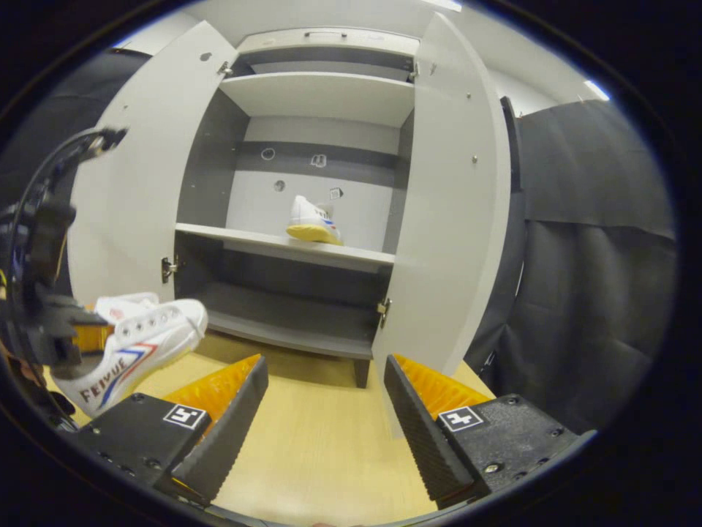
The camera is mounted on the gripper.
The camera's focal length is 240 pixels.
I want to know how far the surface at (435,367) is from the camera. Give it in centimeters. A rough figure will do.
18

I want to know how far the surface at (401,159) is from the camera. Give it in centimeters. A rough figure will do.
56

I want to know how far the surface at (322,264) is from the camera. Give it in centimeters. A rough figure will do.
64

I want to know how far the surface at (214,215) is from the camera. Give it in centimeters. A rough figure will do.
56

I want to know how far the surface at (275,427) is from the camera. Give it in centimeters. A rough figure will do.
28

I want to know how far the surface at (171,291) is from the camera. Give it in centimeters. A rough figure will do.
39

